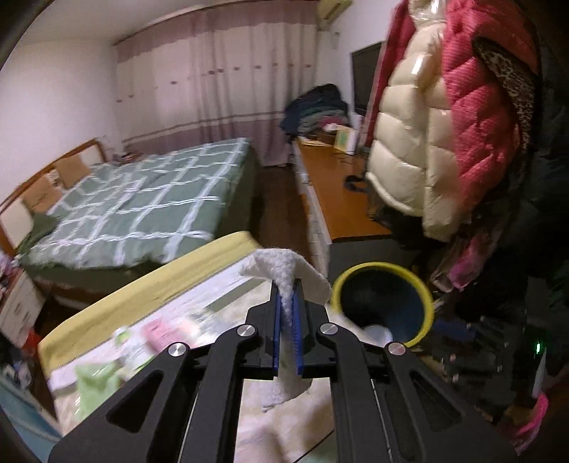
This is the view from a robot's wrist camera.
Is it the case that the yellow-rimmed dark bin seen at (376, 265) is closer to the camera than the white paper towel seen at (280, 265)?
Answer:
No
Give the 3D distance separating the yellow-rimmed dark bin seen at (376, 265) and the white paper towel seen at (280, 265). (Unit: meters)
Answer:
0.445
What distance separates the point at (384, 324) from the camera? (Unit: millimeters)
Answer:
538
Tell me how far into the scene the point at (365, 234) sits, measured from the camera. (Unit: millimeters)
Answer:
795
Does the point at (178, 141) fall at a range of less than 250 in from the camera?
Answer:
Yes
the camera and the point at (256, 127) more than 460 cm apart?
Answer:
No
